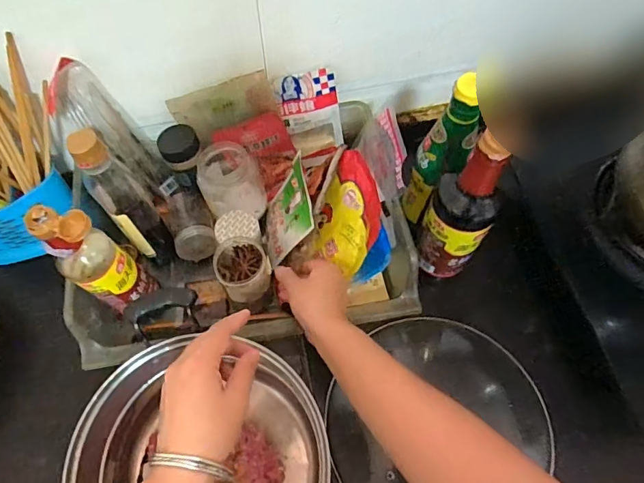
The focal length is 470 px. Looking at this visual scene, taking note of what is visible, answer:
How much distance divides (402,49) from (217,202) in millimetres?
329

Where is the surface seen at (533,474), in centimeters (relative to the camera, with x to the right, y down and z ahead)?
(14.2, 15.8, 32.8)

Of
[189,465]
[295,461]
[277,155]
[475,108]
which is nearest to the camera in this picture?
[189,465]

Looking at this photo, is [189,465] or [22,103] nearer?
[189,465]

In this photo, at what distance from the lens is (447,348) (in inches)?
27.12

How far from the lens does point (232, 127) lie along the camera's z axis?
24.86 inches

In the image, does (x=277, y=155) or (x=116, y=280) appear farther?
(x=277, y=155)

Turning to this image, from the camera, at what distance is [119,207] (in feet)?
1.99

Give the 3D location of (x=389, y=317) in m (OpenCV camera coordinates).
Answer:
(0.085, 0.097, 0.602)

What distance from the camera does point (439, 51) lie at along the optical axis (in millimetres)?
656

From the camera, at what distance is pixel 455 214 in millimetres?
515

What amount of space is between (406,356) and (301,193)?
0.29 metres

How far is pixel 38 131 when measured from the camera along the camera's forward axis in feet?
1.82

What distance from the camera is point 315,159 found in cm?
72.5

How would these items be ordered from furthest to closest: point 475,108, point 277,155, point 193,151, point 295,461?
point 277,155, point 193,151, point 295,461, point 475,108

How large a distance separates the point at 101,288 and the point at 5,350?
298 mm

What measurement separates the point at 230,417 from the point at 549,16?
2.030 feet

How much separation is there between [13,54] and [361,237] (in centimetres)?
43.8

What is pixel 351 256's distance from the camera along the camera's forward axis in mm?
553

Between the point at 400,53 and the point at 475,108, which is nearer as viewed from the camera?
the point at 475,108

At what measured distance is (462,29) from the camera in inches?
25.24

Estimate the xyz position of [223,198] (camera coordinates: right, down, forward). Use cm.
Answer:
(-13.3, -5.7, 62.0)

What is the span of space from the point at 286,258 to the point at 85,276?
0.24 metres
